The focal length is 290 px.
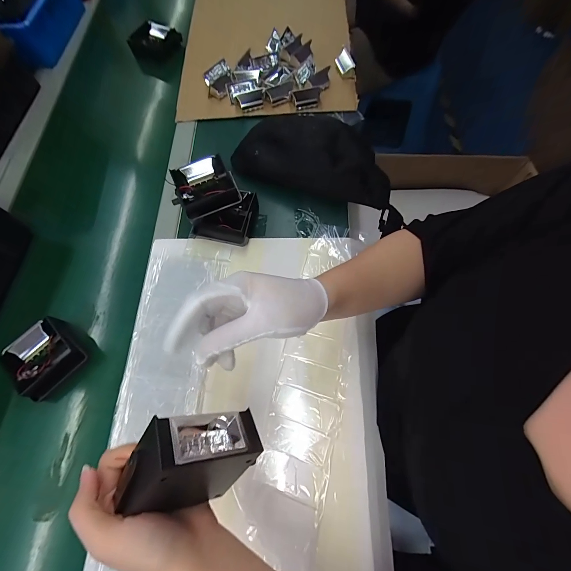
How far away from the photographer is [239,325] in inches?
9.69

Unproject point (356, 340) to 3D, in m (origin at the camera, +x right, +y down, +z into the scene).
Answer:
(0.104, 0.080, 0.425)

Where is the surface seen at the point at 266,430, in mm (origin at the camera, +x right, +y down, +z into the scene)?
(-25, 194, 390)

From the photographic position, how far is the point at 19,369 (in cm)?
41.4

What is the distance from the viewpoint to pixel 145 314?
428 millimetres

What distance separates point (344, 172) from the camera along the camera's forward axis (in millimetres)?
440

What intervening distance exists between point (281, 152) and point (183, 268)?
248mm

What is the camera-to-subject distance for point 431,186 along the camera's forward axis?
2.852ft

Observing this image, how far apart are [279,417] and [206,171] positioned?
387 mm

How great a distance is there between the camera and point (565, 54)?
3.205 ft

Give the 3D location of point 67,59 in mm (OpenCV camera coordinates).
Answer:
(-493, -513, 659)

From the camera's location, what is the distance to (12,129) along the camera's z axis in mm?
583

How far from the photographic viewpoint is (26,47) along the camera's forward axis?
57.5 cm

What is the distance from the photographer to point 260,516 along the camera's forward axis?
1.137 feet

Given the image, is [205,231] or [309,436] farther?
[205,231]

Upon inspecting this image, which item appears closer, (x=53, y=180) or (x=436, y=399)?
(x=436, y=399)

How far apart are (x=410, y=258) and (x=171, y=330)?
33.6 centimetres

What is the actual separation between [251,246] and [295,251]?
75 millimetres

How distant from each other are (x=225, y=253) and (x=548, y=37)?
190.4 cm

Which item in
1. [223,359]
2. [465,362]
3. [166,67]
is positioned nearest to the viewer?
[223,359]

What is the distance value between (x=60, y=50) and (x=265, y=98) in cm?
47.9

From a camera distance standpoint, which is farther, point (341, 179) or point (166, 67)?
point (166, 67)

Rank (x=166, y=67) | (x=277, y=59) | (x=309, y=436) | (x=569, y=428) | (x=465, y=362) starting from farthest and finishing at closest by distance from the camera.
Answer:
(x=166, y=67) → (x=277, y=59) → (x=309, y=436) → (x=465, y=362) → (x=569, y=428)
